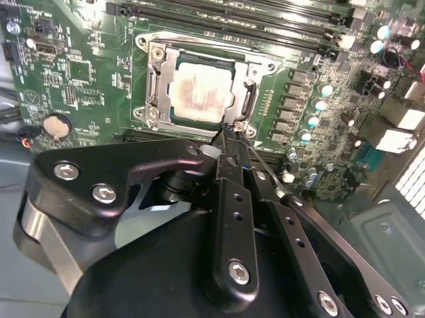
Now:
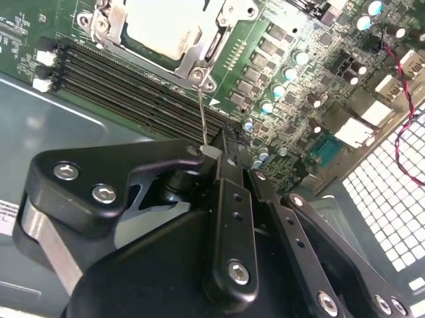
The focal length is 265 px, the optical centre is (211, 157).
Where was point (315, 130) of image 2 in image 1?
[356, 144]
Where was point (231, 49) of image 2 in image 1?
[261, 99]
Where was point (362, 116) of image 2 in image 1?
[398, 125]
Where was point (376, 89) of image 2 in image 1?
[406, 97]
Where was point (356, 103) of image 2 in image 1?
[389, 109]
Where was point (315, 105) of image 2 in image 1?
[350, 124]
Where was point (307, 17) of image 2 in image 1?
[322, 56]
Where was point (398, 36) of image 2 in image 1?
[413, 48]
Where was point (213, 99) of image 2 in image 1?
[256, 141]
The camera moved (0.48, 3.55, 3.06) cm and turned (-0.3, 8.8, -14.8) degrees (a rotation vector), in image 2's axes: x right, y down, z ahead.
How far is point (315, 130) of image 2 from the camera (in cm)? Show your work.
Match in image 1: (356, 144)
Lens distortion: small
Without the rotation = (356, 144) rotated by (0.3, -8.8, 14.8) degrees = (306, 173)
Disparity in y = 173 - 130 = 43 px
Pixels from centre = 173 - 157 = 16 px
Depth = (focal length × move down - pixels from centre × move ahead) / disparity = (265 × 3.55 - 16 × 3.06) / 43 = (940.75 - 48.96) / 43 = 891.79 / 43 = 20.7 cm
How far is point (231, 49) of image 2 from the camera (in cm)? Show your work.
Match in image 1: (261, 99)
Lens distortion: small
Without the rotation = (261, 99) rotated by (0.3, -8.8, 14.8) degrees = (233, 108)
Disparity in y = 108 - 49 = 59 px
Pixels from centre = 108 - 157 = -49 px
Depth = (focal length × move down - pixels from centre × move ahead) / disparity = (265 × 3.55 - (-49) × 3.06) / 59 = (940.75 - (-149.94)) / 59 = 1090.69 / 59 = 18.5 cm
